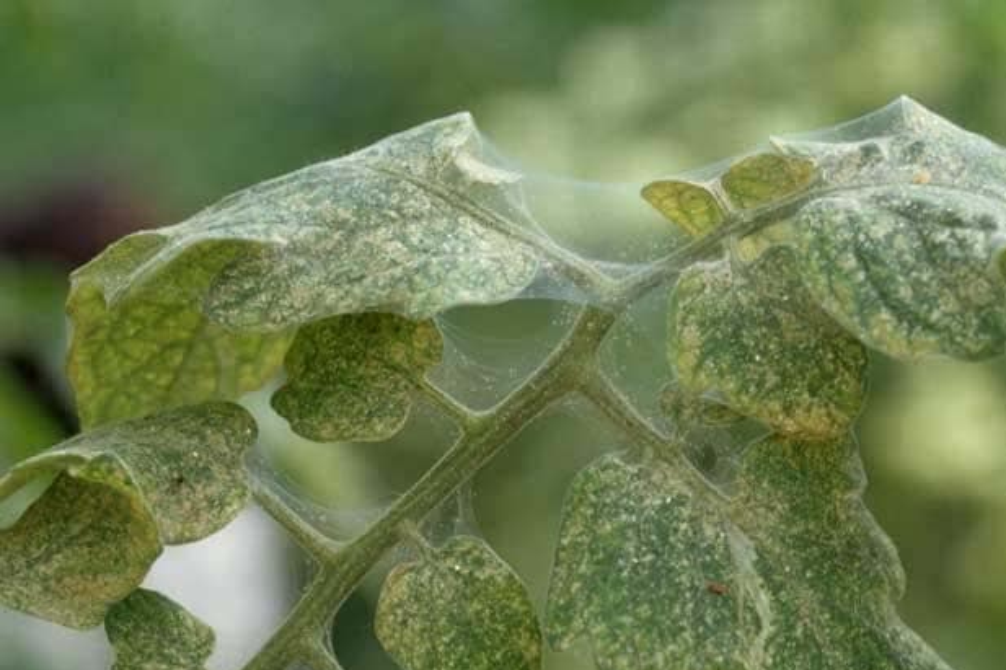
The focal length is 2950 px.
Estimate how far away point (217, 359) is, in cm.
38.3
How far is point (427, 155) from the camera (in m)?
0.331
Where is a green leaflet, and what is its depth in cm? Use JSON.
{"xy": [294, 271], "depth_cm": 31.1}
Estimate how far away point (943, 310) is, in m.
0.294
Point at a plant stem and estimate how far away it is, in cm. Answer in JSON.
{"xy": [374, 546], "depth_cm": 32.3}
